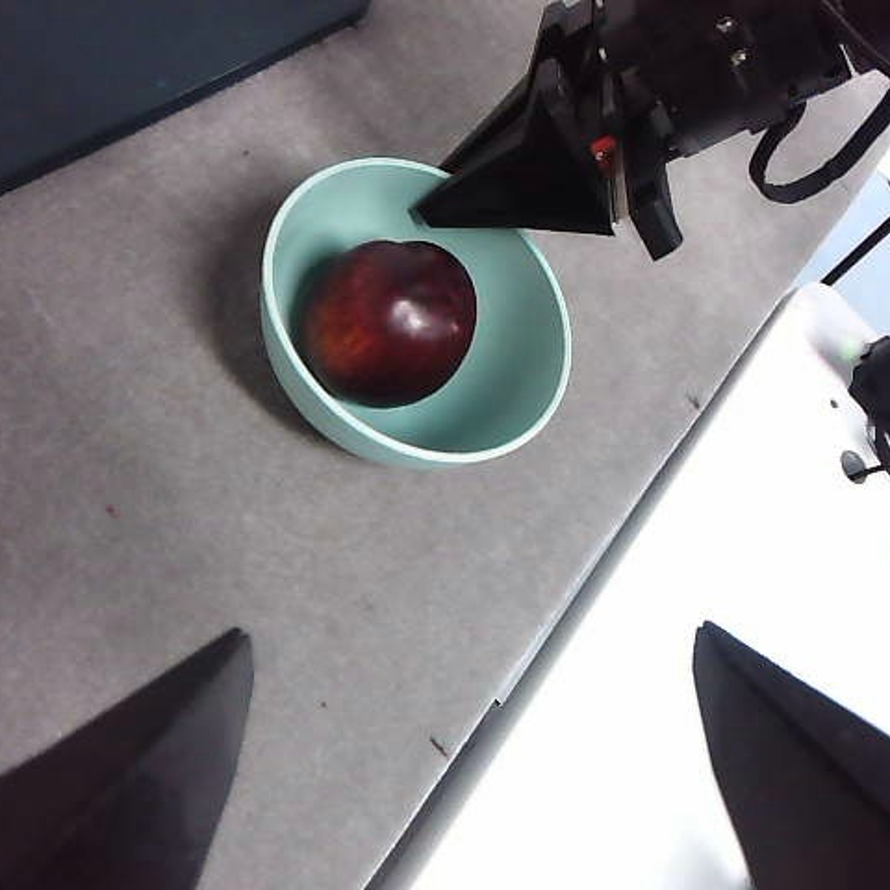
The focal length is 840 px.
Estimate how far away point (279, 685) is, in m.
0.287
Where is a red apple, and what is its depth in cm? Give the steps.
Pixel: (390, 319)
Edge pixels: (301, 324), (475, 324)
Apparent size = 475 − 301 = 174 px
Actual size ≈ 6.4 cm
Depth = focal length × actual size ÷ apparent size = 840 × 6.4 ÷ 174 = 30.9 cm
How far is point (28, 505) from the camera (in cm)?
26.8
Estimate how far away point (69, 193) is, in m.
0.309
